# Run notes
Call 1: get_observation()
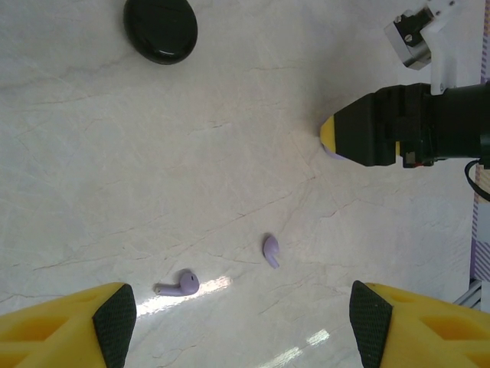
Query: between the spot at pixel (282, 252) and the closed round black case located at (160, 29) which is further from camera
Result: the spot at pixel (282, 252)
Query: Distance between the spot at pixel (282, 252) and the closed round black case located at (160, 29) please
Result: About 21.7 cm apart.
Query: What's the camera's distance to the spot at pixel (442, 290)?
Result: 54.5 cm, roughly.
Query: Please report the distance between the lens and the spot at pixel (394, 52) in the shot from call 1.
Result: Depth: 38.9 cm.
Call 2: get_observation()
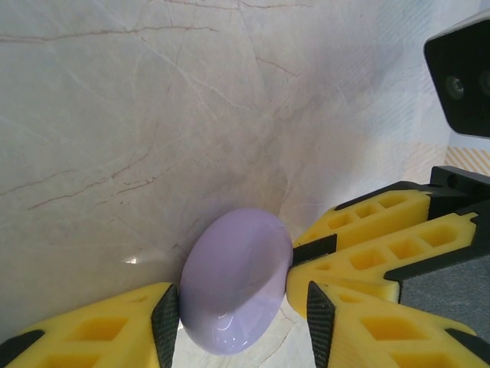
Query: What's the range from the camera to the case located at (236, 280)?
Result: About 8.9 cm from the camera.
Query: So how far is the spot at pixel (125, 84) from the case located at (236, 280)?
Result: Around 6.1 cm, point to point.
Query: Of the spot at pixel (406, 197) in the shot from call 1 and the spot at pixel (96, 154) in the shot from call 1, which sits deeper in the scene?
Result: Probably the spot at pixel (406, 197) in the shot from call 1.
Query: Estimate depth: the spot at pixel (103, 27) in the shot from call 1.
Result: Depth: 19.0 cm.
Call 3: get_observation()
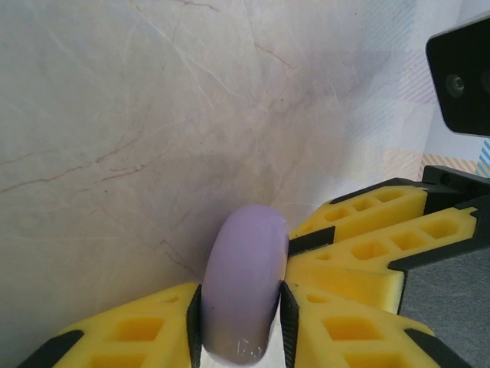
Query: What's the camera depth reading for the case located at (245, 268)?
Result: About 8.1 cm from the camera.
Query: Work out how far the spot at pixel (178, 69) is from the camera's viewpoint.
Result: The spot at pixel (178, 69) sits about 7.6 cm away.
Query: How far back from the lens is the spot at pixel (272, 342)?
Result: I'd say 17.2 cm.
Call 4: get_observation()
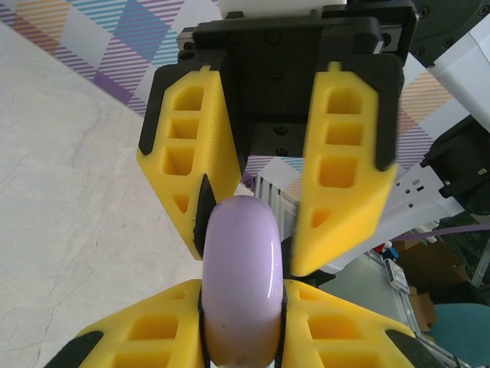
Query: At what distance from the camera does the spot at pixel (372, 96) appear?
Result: The spot at pixel (372, 96) sits about 9.1 cm away.
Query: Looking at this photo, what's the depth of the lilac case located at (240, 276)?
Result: It's roughly 6.5 cm from the lens.
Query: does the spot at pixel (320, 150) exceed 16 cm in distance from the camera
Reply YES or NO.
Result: NO
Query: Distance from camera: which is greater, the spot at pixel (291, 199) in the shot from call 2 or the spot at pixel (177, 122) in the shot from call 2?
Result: Probably the spot at pixel (291, 199) in the shot from call 2.
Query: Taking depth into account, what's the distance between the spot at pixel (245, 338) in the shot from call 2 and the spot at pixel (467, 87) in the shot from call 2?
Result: Just about 12.2 cm.
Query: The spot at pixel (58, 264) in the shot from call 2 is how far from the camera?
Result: Maybe 6.8 cm.
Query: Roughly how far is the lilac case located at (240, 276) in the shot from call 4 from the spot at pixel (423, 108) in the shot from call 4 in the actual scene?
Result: Best guess: 70.8 cm.
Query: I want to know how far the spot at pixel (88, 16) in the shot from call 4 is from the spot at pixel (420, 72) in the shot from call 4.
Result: 66.4 cm
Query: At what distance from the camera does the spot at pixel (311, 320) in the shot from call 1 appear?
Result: Estimated at 33.2 cm.
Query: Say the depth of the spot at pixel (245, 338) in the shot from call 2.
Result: I'd say 9.8 cm.
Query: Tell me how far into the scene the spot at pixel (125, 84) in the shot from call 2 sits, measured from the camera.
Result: Approximately 7.1 cm.
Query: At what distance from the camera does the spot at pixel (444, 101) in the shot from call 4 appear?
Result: I'd estimate 61.6 cm.
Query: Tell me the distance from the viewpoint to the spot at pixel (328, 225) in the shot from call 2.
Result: Maybe 13.0 cm.
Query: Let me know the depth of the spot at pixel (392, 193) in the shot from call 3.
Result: Roughly 13.1 cm.
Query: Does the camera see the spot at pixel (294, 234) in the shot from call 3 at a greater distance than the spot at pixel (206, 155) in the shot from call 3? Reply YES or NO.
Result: YES
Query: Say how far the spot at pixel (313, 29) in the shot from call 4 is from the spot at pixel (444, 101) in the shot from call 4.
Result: Roughly 65.3 cm.
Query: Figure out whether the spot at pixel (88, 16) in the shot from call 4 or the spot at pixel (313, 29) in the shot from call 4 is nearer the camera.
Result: Closer: the spot at pixel (313, 29) in the shot from call 4
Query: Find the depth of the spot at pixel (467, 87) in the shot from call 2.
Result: 11.3 cm from the camera.
